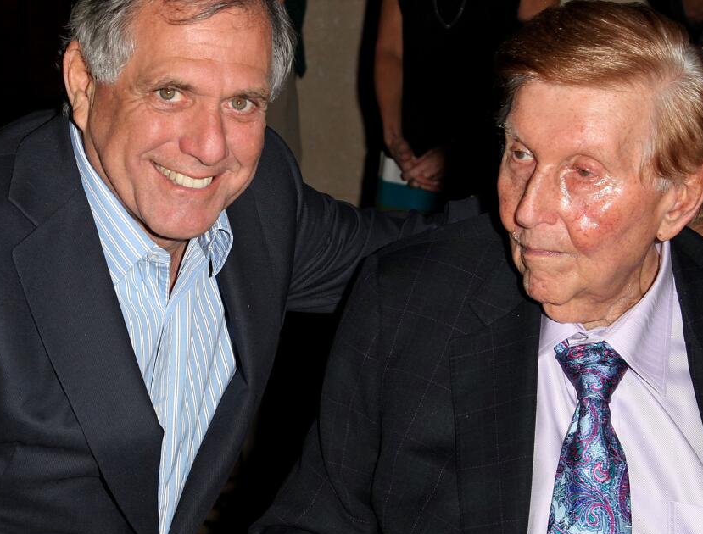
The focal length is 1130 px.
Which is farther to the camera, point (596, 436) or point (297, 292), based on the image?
point (297, 292)

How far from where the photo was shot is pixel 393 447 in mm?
1695

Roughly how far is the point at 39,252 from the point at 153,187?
0.62 ft

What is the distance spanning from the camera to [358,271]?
2125 millimetres

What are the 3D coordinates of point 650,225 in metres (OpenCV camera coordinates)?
(0.44, -0.06, 1.67)

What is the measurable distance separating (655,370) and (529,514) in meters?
0.29

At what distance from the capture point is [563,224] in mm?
1615

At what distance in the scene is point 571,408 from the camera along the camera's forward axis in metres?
1.69

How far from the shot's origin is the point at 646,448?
168 cm

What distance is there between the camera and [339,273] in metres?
2.14

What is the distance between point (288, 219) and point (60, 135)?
449 millimetres

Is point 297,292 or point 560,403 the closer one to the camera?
point 560,403

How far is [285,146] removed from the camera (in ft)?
6.96

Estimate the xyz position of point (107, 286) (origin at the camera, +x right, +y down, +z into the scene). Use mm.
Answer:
(-350, 29, 1627)

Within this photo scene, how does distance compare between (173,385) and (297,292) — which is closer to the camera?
(173,385)

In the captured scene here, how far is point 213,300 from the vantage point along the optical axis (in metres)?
1.89

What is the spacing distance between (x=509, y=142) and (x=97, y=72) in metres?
0.61

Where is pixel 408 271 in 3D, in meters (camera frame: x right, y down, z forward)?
(0.09, 0.01, 1.80)

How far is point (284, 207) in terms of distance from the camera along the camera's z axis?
201cm

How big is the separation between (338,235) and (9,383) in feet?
2.48

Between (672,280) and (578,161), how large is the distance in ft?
1.12
